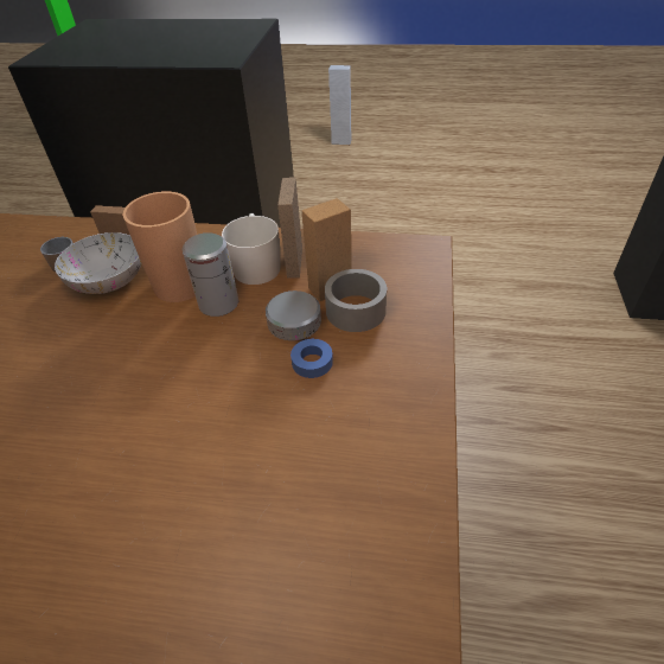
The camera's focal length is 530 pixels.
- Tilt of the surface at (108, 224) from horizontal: 90°
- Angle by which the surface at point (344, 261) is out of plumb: 0°
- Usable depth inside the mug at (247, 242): 0.075 metres
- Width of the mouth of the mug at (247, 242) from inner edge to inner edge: 0.091 metres
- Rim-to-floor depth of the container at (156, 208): 0.144 metres
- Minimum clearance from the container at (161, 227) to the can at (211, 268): 0.010 metres
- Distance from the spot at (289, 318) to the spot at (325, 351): 0.078 metres
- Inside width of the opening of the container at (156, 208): 0.092 metres
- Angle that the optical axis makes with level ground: 45°
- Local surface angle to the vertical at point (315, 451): 90°
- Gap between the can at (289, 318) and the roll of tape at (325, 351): 0.017 metres
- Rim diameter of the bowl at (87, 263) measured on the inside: 0.139 metres
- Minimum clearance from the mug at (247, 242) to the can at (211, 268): 0.025 metres
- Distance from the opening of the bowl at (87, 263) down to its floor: 0.050 metres
